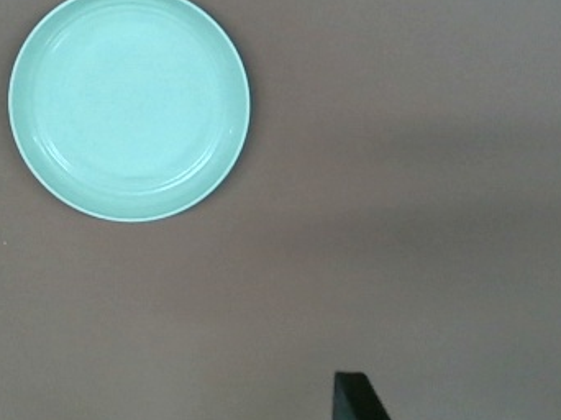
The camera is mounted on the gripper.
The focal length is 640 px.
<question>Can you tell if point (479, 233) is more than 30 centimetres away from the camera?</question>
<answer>yes</answer>
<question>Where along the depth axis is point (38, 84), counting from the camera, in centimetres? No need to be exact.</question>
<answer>approx. 50 centimetres</answer>
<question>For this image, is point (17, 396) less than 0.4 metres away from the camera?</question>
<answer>no</answer>
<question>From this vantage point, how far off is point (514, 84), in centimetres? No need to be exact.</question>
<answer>approx. 58 centimetres</answer>
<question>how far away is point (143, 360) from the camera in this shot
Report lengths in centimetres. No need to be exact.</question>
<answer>approx. 62 centimetres</answer>
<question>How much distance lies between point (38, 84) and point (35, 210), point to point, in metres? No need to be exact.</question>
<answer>approx. 0.12 metres</answer>
